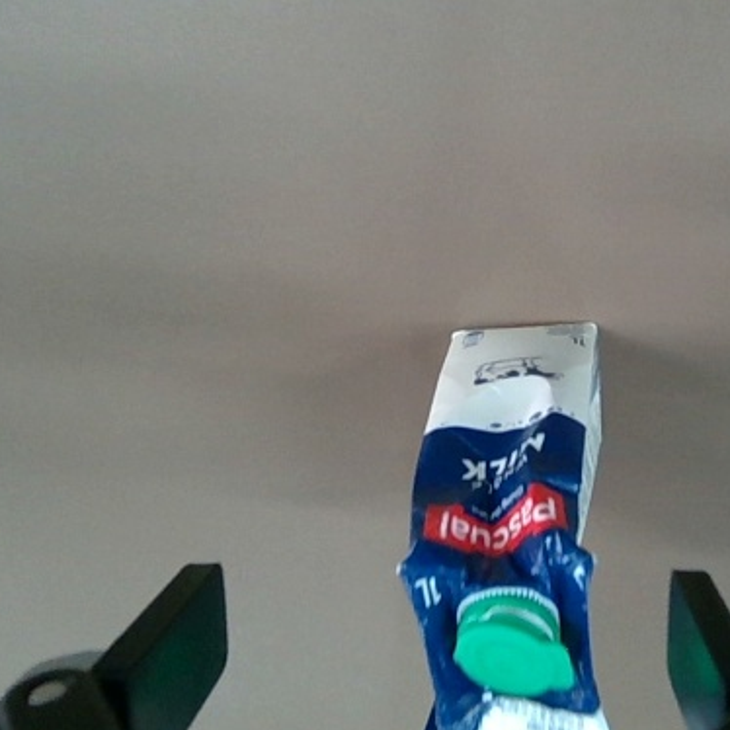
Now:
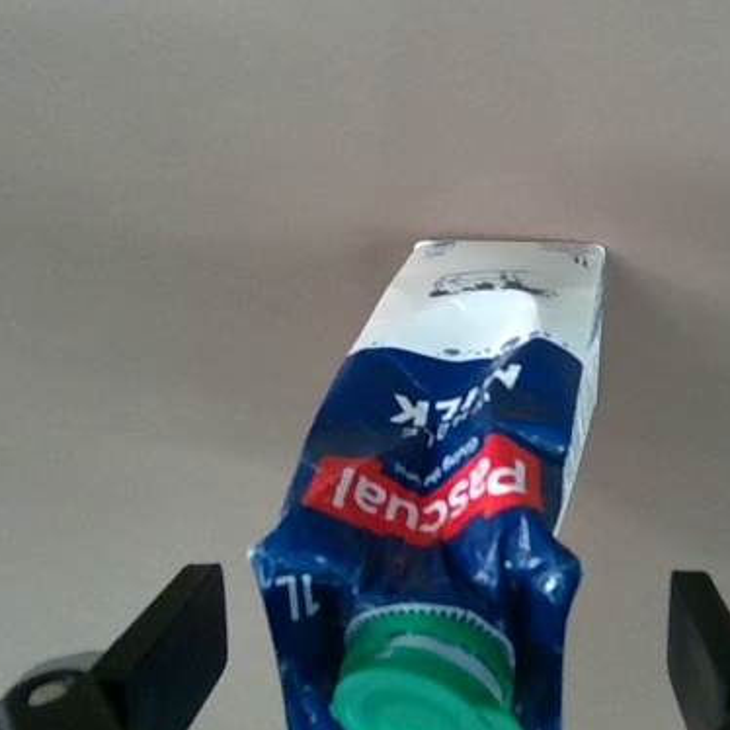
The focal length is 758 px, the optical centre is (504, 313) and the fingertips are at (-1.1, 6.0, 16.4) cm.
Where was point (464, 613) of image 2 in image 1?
[528, 592]
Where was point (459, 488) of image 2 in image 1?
[514, 519]
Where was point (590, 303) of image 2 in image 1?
[588, 376]
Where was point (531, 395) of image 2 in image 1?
[554, 454]
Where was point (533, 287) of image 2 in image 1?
[546, 372]
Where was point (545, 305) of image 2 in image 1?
[556, 385]
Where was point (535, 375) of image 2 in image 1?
[555, 440]
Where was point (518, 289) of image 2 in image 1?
[536, 375]
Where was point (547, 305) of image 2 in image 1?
[557, 385]
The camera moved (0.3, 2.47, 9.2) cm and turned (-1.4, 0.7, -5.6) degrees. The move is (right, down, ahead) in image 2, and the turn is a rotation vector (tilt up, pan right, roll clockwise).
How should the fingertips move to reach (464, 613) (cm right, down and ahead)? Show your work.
Match in image 1: (528, 592)
Lens distortion: small
Without the rotation = (528, 592) rotated by (1.4, -0.7, 5.6) degrees = (492, 572)
Disparity in y = 572 - 613 = -41 px
Pixels from centre = 572 - 313 = 259 px
Depth = (focal length * move down - pixels from centre * move ahead) / disparity = (758 * 2.47 - 259 * 9.2) / (-41) = (1872.26 - 2382.8) / (-41) = -510.54 / (-41) = 12.5 cm
Right of the camera = (x - centre x) * depth / focal length = (464 - 504) * 12.5 / 758 = -0.7 cm
Down from the camera = (y - centre y) * depth / focal length = (613 - 313) * 12.5 / 758 = 4.9 cm
Offset = (right, down, depth) - fingertips = (-0.7, 4.9, 12.5) - (-1.1, 6.0, 16.4) = (0.4, -1.1, -3.9) cm
If I closed now, would that point be between the fingertips? maybe
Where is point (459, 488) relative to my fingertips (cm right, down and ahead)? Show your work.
Match in image 1: (514, 519)
Lens distortion: small
Without the rotation = (514, 519) rotated by (1.4, -0.7, 5.6) degrees = (486, 499)
Disparity in x = 486 - 459 = 27 px
Pixels from centre = 486 - 504 = -18 px
Depth = (focal length * move right - pixels from centre * move ahead) / disparity = (758 * 0.3 - (-18) * 9.2) / 27 = (227.4 - (-165.6)) / 27 = 393 / 27 = 14.6 cm
Right of the camera = (x - centre x) * depth / focal length = (459 - 504) * 14.6 / 758 = -0.9 cm
Down from the camera = (y - centre y) * depth / focal length = (488 - 313) * 14.6 / 758 = 3.4 cm
Offset = (right, down, depth) - fingertips = (-0.9, 3.4, 14.6) - (-1.1, 6.0, 16.4) = (0.2, -2.6, -1.8) cm
If I closed now, would that point be between the fingertips? no
